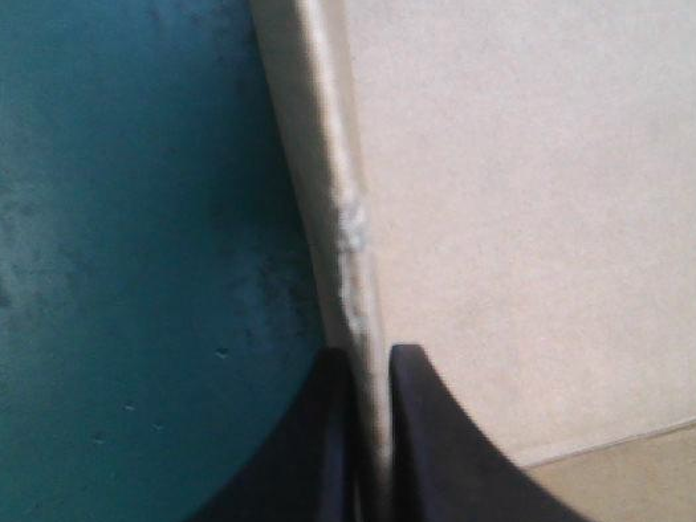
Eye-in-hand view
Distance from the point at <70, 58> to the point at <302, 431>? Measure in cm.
About 10.8 cm.
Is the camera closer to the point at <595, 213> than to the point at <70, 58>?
No.
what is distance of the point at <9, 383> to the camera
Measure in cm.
About 17.5 cm.
